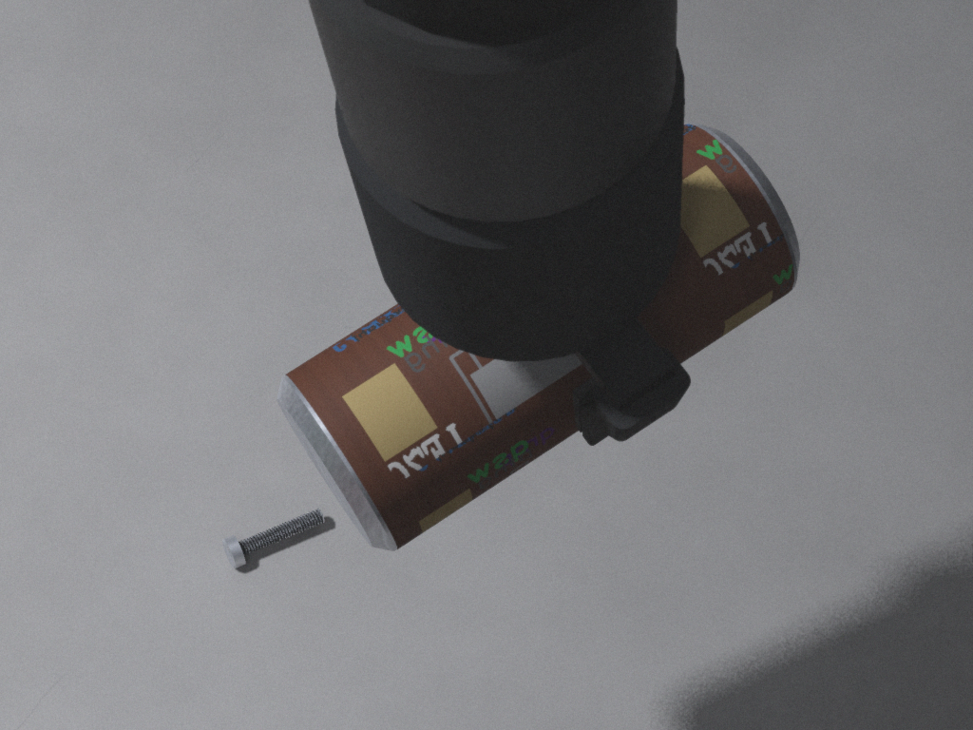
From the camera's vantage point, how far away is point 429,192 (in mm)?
332

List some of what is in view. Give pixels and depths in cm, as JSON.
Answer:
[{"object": "bolt", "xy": [268, 537], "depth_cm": 63.4}]

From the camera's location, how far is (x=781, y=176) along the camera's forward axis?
2.479 ft

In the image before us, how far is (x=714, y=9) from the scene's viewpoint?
2.662 ft

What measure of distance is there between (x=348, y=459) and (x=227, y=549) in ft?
0.701

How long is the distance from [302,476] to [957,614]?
24.4cm

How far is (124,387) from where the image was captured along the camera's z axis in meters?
0.676

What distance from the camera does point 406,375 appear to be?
17.02 inches

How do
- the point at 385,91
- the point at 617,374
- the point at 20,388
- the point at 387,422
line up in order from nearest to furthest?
the point at 385,91 < the point at 617,374 < the point at 387,422 < the point at 20,388

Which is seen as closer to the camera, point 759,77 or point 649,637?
point 649,637

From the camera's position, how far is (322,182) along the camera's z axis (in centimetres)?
74.0

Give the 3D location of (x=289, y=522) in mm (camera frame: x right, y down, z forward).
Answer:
(-71, 57, 637)

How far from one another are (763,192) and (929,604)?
252 millimetres

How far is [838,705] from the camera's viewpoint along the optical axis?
617 millimetres

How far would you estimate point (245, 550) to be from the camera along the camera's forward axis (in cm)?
63.1

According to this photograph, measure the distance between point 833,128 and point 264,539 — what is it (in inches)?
12.47

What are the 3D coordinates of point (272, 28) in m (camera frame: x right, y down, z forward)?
(-0.095, -0.150, 0.789)

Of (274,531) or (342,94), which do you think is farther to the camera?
(274,531)
